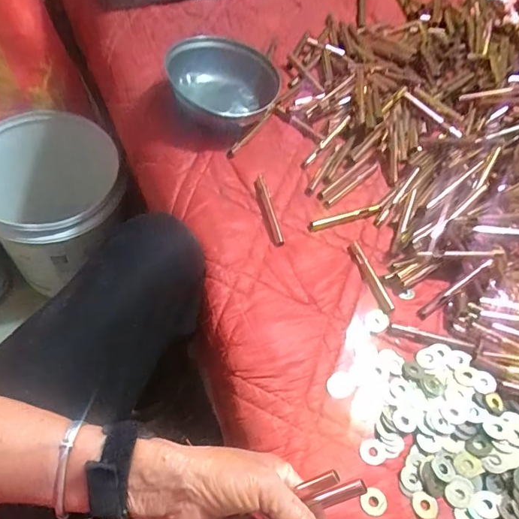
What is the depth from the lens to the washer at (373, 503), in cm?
37.2
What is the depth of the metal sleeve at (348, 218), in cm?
49.1
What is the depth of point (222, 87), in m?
0.507
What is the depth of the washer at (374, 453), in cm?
38.5
